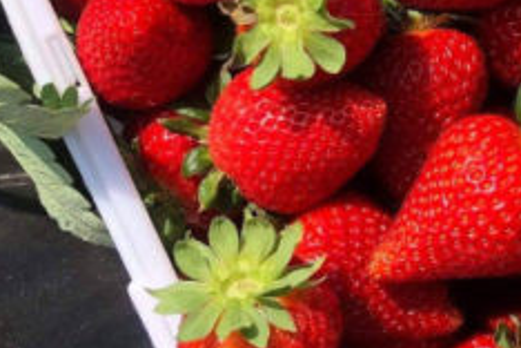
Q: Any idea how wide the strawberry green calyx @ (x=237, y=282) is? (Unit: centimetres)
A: about 3.9cm
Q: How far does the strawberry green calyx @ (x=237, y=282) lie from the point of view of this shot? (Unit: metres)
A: about 0.474m
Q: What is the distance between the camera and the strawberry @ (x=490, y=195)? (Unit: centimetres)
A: about 48.1cm
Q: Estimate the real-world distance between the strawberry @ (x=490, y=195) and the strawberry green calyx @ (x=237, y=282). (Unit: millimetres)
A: about 62mm
